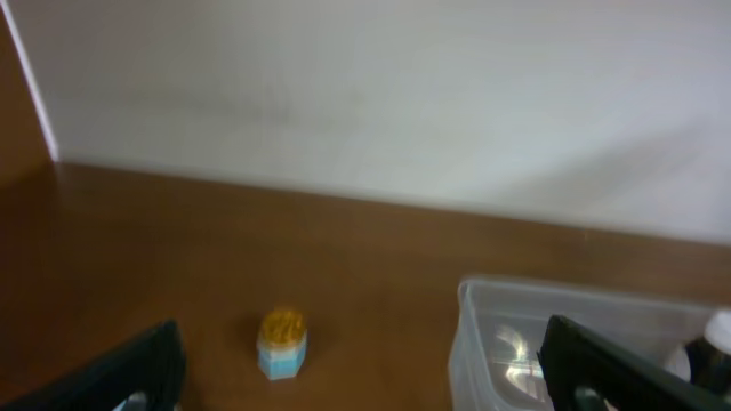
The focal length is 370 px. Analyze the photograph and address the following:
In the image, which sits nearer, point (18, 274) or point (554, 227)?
point (18, 274)

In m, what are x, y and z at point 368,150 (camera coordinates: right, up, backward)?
(0.003, 0.095, -0.624)

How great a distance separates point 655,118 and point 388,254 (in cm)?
47.4

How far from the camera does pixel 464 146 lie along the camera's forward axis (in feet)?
2.014

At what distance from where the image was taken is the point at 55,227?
48.7 centimetres

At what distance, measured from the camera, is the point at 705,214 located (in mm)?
656

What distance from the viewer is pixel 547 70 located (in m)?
0.552

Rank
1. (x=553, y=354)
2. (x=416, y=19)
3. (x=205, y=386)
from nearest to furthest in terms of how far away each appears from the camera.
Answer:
(x=553, y=354)
(x=205, y=386)
(x=416, y=19)

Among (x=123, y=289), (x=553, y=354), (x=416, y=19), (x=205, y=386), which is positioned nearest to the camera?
(x=553, y=354)

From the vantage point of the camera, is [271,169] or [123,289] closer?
[123,289]

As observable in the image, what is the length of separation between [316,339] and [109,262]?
0.276m

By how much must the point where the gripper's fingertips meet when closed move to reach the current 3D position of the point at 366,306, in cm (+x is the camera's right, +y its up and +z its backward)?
(0.0, -8.3, -33.8)

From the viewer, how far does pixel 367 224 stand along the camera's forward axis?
0.588 m

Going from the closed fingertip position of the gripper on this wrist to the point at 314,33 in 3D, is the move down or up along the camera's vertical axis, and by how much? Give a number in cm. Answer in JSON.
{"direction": "up", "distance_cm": 28.7}

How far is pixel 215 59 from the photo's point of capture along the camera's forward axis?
0.563m

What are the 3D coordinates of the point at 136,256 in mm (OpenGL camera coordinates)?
(-288, -62, -460)

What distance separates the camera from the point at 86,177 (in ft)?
2.005

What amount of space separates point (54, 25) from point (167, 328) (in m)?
0.689

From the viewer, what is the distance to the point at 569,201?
2.150 ft

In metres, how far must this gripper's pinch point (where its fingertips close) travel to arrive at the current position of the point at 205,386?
0.296

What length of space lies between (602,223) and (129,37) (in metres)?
0.846

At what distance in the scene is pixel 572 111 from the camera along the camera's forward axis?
0.579 m

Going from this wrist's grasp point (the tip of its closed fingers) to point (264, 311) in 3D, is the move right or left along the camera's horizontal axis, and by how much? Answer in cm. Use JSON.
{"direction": "left", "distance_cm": 11.2}

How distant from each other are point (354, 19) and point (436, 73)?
14.4cm

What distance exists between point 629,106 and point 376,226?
437 mm

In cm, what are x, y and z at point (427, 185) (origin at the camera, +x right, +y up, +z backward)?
(10.7, 3.7, -65.2)

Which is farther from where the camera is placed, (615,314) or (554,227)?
(554,227)
